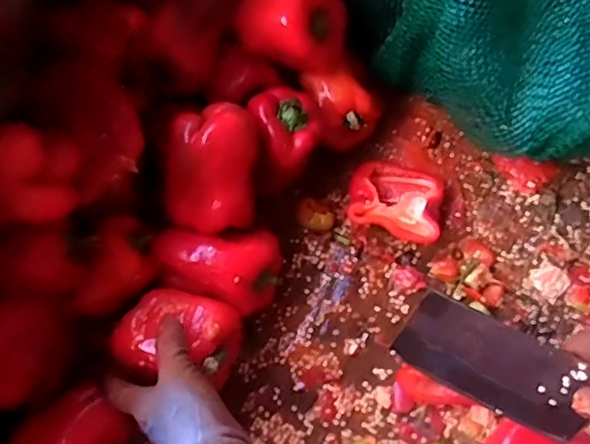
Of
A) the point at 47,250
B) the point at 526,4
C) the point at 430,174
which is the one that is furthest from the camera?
the point at 430,174

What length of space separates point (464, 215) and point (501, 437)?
21.6 centimetres

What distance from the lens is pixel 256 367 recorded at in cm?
56.7

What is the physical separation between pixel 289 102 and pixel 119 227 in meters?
0.191

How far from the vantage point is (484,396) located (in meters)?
0.473

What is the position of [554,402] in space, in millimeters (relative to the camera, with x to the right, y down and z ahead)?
(194, 135, 450)

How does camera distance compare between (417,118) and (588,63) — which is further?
(417,118)

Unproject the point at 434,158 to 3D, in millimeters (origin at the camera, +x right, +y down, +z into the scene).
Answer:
(147, -67, 631)

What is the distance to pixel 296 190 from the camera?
631mm

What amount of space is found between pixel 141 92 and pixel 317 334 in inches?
11.50

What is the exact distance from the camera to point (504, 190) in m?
0.619

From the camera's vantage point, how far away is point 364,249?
60.5cm

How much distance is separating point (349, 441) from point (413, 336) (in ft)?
0.450

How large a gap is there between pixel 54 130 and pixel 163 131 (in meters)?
0.144

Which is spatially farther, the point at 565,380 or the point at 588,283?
the point at 588,283

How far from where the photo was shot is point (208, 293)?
535 millimetres

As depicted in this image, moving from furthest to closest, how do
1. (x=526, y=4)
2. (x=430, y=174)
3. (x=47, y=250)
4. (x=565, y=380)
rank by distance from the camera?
(x=430, y=174) → (x=526, y=4) → (x=47, y=250) → (x=565, y=380)

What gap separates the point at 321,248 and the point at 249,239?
0.095 metres

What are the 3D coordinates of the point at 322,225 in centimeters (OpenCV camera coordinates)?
(2.8, 0.4, 60.7)

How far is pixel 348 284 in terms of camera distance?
0.583 meters

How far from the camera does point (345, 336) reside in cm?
56.7

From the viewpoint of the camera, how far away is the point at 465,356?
1.503 feet
